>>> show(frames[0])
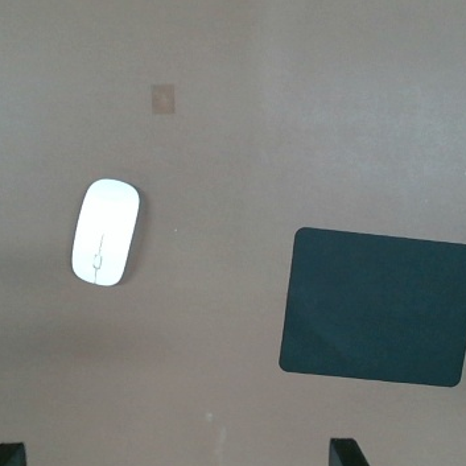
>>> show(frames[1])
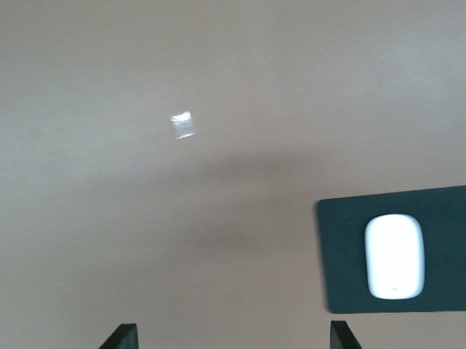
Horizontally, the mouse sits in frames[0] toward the left.
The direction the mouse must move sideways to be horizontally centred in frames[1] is left.
